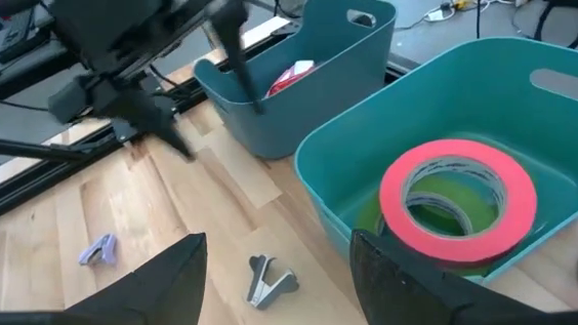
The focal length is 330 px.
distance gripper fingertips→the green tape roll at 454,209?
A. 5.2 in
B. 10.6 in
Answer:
B
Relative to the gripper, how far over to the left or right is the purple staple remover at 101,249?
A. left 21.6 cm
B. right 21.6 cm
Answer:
A
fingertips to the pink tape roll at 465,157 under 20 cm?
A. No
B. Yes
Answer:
A
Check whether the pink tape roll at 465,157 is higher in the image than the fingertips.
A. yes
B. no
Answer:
A
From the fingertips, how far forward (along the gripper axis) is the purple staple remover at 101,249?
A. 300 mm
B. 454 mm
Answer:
A
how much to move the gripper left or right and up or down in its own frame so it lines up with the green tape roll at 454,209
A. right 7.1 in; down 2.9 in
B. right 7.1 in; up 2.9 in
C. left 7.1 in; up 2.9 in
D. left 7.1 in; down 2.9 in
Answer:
A
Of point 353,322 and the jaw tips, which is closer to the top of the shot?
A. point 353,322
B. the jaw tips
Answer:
B
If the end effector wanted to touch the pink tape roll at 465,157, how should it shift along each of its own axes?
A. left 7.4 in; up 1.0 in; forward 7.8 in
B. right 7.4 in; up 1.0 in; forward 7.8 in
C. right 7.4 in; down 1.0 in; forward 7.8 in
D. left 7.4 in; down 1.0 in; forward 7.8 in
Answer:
C
